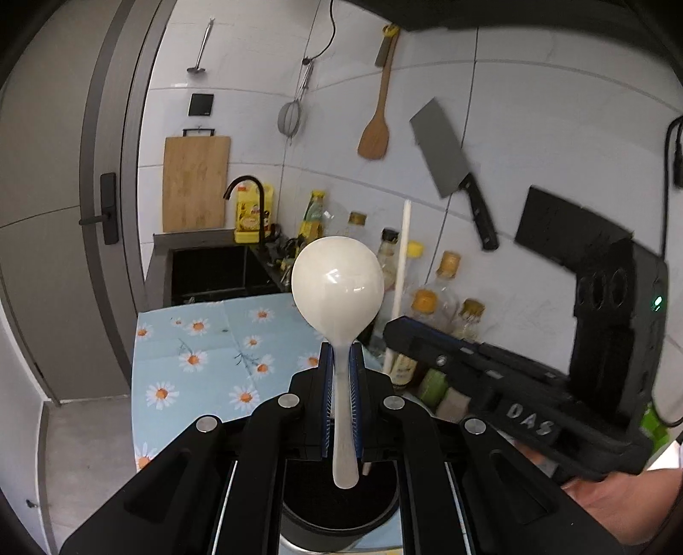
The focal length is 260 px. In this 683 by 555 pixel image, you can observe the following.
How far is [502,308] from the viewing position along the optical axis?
0.35 m

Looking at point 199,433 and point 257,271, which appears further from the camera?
point 257,271

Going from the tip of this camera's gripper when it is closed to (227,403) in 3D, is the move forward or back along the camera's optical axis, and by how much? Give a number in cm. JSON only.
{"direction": "forward", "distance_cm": 22.6}

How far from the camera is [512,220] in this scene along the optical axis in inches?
12.68

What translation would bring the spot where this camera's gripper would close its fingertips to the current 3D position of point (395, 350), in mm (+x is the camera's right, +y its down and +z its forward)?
(31, 3, 17)

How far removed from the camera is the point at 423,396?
0.42 metres

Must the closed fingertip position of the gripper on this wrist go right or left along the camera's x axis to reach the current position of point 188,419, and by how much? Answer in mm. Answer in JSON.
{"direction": "left", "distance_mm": 229}

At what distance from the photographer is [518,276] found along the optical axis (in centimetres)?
32.7

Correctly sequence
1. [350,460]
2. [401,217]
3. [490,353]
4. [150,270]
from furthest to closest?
[150,270] → [401,217] → [490,353] → [350,460]

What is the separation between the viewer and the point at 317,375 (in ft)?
0.30

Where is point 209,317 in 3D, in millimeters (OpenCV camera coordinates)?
(-301, 73, 538)

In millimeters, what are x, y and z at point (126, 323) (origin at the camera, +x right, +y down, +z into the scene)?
(-987, 173, 898)

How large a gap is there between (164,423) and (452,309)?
478mm

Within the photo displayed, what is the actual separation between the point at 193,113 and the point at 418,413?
41.79 inches

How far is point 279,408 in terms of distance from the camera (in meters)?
0.07

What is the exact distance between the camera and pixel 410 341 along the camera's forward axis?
5.59 inches

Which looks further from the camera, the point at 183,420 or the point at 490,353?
the point at 183,420

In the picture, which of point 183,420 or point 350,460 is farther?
point 183,420

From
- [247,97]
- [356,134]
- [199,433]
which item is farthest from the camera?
[247,97]

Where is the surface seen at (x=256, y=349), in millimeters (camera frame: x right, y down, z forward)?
(-168, 125, 484)

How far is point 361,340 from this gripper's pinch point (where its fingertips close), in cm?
43.5

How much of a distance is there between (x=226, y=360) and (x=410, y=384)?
1.111ft

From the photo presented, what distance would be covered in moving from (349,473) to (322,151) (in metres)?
0.80

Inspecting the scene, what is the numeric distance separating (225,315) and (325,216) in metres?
0.33

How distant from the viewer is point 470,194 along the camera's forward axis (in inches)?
14.10

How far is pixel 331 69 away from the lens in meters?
0.64

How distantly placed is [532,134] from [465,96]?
14.4 centimetres
